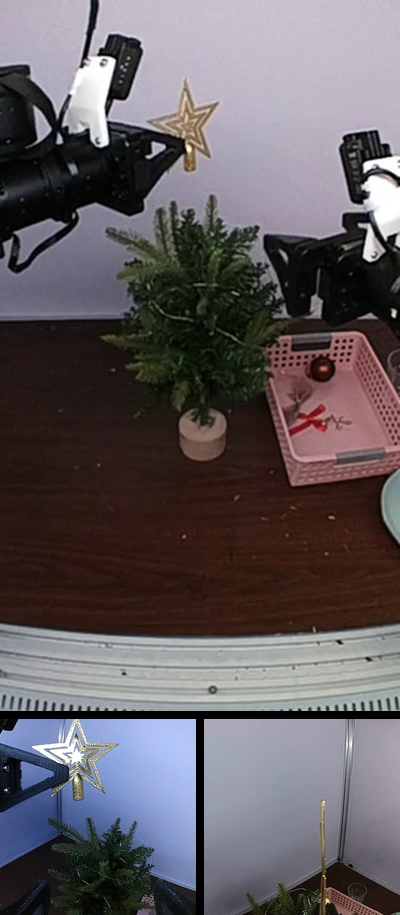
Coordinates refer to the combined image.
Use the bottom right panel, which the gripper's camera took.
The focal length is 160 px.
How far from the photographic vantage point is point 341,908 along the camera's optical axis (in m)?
0.59

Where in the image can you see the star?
[322, 860]

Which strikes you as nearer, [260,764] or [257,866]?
[260,764]

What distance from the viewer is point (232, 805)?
506mm

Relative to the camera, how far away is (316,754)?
2.159ft

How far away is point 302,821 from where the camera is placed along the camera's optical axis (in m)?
0.72

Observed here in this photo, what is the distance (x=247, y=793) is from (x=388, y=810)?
600mm

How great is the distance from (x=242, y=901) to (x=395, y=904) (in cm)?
70.1

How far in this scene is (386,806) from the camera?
2.188 feet

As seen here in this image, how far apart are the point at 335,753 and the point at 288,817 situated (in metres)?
0.38

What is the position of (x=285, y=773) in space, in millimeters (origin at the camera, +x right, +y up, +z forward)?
(-64, 165, 600)

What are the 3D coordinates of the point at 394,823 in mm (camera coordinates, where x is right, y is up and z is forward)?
(420, -24, 647)

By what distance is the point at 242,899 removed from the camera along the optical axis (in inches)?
23.99

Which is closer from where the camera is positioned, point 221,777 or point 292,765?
point 221,777

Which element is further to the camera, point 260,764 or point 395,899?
point 395,899

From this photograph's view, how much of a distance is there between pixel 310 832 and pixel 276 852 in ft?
0.64

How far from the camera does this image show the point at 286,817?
658 millimetres

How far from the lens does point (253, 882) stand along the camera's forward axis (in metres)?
0.63
